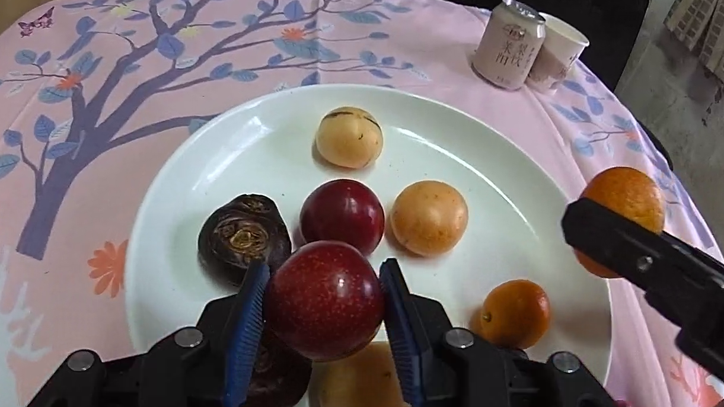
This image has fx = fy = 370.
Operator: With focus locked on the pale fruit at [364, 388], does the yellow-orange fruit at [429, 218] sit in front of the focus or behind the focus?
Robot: behind the focus
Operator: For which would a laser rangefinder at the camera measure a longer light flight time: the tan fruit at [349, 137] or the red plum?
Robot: the tan fruit
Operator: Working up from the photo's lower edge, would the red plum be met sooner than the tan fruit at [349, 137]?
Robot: yes
